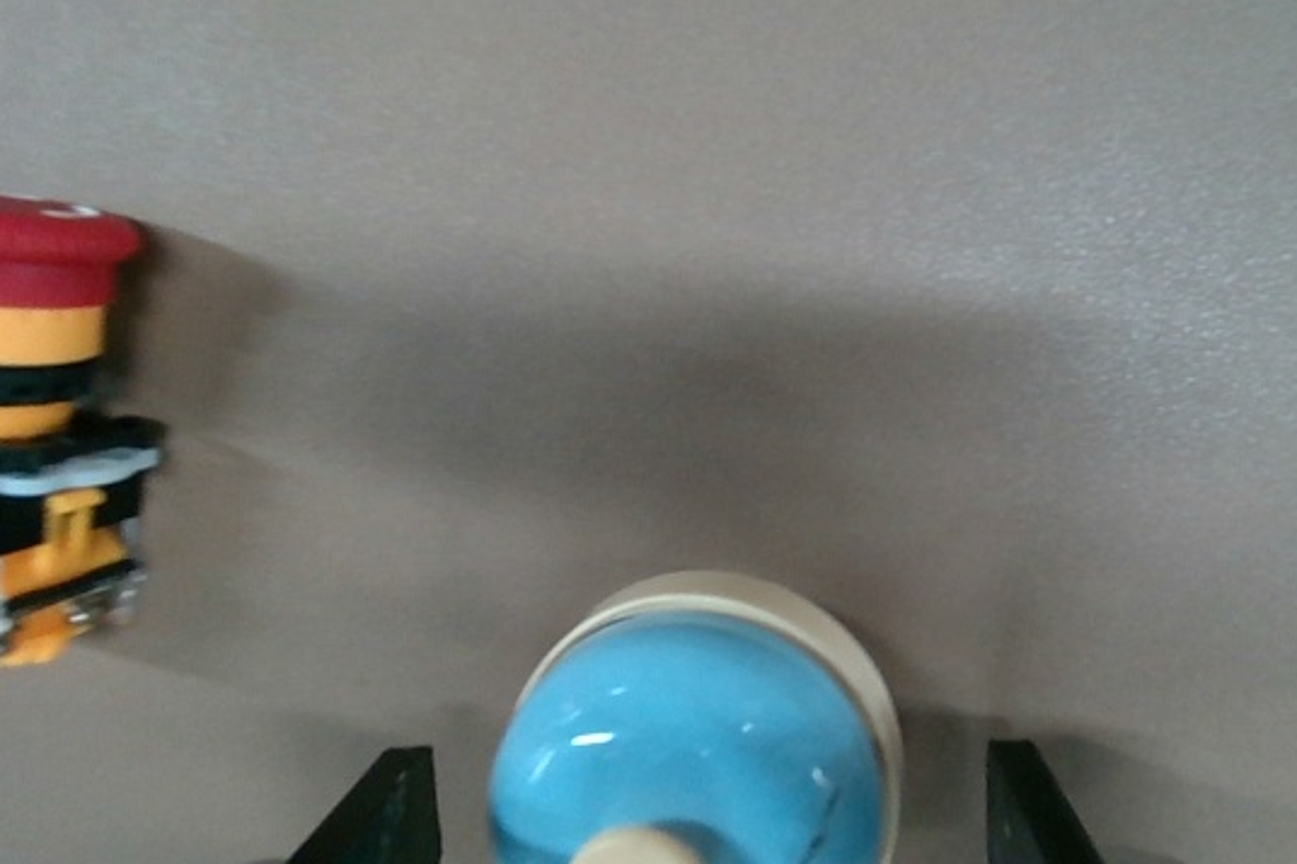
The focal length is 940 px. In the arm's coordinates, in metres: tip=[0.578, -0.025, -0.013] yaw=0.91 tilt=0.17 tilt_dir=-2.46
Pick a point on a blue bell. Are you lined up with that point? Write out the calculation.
Blue bell: at (693, 807)
Where the gripper would land: (710, 760)
Offset right in the picture ≈ 0.007 m
Offset up in the picture ≈ 0.013 m (measured parallel to the ground, though from here the point appears below the landing spot)
Picture right, in the arm's axes = (cos(yaw), sin(yaw)) = (cos(0.91), sin(0.91)) = (0.614, 0.790)
Picture up, in the arm's axes = (-sin(yaw), cos(yaw)) = (-0.790, 0.614)
Move = offset right × picture right + offset up × picture up = 0.007 × (0.614, 0.790) + 0.013 × (-0.790, 0.614) = (-0.006, 0.014) m
Goal = tip + move = (0.578, -0.025) + (-0.006, 0.014) = (0.572, -0.011) m
Distance to move = √((-0.006)² + 0.014²) = 0.015 m
Lined up (within 0.02 m)? 0.015 < 0.02, so yes
